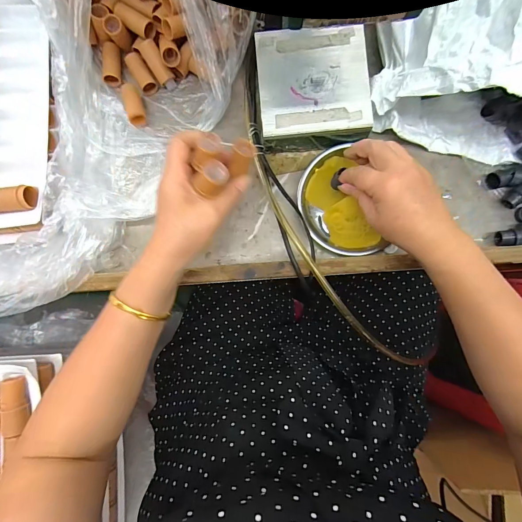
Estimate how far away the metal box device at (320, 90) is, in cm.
36.3
